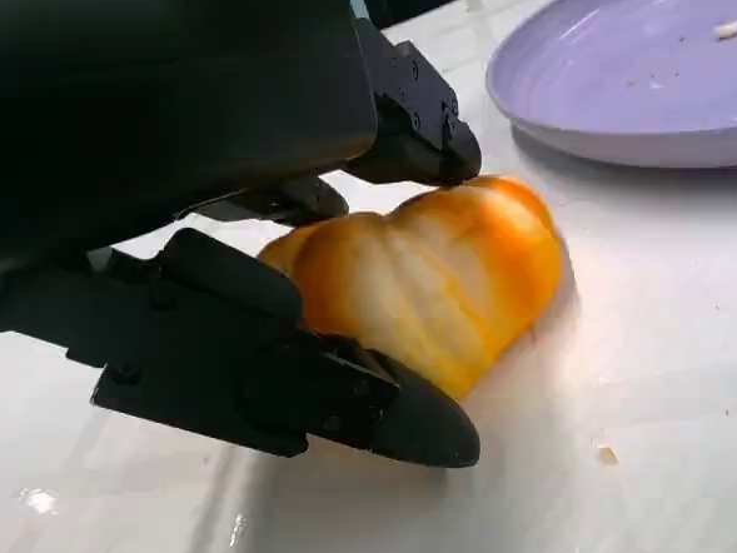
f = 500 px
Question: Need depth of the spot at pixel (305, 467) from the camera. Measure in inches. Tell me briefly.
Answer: That's 5.7in.

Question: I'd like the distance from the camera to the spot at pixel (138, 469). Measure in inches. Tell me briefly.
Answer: 6.9in, roughly.

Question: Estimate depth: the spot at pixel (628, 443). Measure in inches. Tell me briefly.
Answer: Roughly 4.3in from the viewpoint.

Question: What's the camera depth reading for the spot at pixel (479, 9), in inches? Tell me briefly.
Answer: Close to 16.1in.

